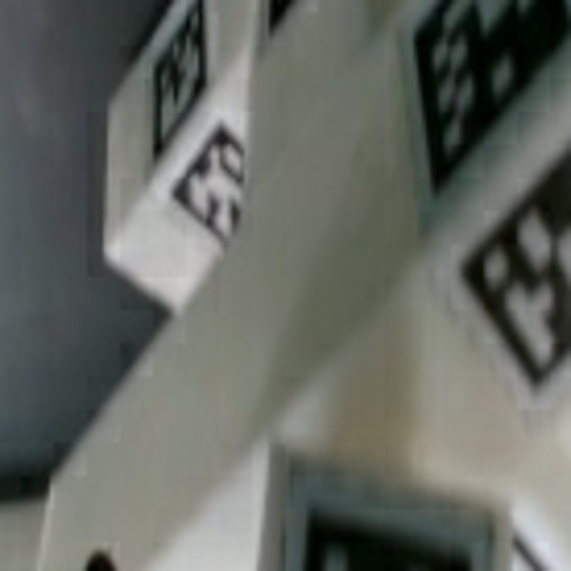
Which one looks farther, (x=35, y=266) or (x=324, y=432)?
(x=35, y=266)

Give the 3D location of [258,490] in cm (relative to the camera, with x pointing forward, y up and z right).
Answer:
(9.8, -1.7, -0.4)

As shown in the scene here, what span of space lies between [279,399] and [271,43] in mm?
51

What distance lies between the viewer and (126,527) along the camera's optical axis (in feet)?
0.380

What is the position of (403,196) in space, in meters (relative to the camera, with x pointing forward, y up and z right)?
(0.085, 0.007, 0.016)

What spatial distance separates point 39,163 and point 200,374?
12.4cm

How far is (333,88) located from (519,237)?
0.039m

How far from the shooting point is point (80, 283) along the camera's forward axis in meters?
0.236

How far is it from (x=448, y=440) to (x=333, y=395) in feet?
0.060

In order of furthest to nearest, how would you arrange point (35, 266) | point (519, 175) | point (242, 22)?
1. point (35, 266)
2. point (242, 22)
3. point (519, 175)

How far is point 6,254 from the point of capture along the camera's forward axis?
0.760 feet

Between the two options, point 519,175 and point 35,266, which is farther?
point 35,266

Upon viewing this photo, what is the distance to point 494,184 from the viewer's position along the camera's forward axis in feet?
0.247

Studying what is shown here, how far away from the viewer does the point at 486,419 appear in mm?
92

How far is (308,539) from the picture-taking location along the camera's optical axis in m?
0.077

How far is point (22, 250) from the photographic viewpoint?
0.231 metres

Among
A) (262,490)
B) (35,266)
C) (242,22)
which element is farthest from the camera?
(35,266)

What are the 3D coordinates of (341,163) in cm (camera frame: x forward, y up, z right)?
(9.8, 1.0, 0.8)

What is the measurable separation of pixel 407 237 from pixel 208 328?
4.2 cm

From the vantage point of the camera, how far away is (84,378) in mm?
259

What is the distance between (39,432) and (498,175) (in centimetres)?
23.8

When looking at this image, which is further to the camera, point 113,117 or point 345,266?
point 113,117

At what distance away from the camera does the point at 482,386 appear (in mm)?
89
